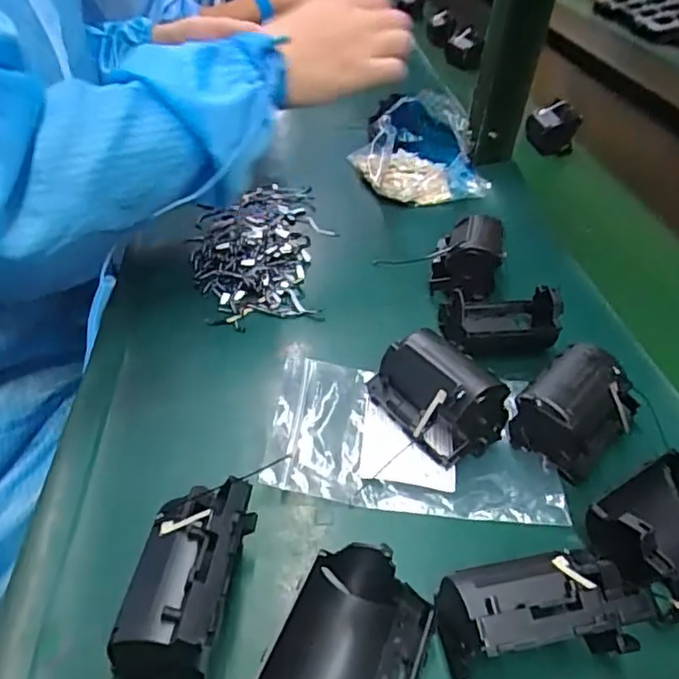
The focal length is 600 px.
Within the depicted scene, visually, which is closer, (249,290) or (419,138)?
(249,290)

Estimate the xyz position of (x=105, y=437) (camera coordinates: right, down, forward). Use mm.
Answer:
(-130, 55, 334)

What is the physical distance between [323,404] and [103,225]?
17.1cm

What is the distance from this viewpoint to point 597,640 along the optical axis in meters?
0.25

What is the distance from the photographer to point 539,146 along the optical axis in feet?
2.35

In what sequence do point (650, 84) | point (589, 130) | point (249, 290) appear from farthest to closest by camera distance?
point (589, 130) → point (650, 84) → point (249, 290)

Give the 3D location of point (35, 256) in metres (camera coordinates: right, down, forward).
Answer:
(-0.174, -0.048, 0.345)

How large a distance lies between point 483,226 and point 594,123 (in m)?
1.34

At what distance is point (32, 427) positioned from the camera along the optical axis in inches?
19.32

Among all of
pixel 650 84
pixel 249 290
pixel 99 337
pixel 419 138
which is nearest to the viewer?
pixel 99 337

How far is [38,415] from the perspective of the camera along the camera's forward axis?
1.618 feet

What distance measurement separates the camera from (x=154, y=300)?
42.3 centimetres

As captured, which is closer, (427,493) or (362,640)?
(362,640)

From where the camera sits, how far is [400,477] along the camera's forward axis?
31.0 cm

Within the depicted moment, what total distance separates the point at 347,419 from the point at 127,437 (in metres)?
0.12

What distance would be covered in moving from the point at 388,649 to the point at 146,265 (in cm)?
32.9

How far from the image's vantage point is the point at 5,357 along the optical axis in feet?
1.45

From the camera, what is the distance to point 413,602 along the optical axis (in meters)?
0.25

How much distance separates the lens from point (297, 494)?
0.30m

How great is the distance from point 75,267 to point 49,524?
0.18 meters

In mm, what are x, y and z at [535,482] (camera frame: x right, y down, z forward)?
(103, 75, 316)

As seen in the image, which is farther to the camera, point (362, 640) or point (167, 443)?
point (167, 443)

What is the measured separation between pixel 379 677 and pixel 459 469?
0.388 feet
